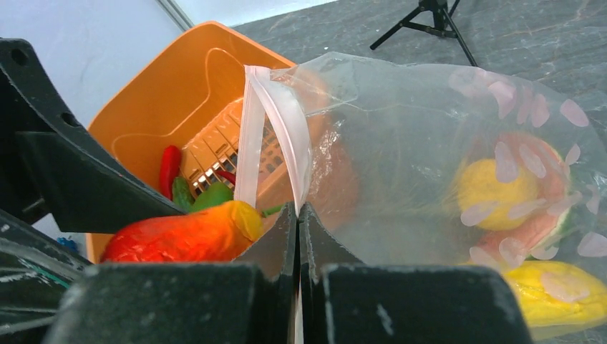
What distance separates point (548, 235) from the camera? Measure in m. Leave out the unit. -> 0.263
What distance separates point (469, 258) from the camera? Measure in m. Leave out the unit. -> 0.287
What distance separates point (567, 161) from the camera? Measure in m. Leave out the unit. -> 0.289
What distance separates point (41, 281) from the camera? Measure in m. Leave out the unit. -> 0.113
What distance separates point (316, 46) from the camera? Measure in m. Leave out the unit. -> 0.601
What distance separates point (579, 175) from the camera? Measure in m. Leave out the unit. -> 0.283
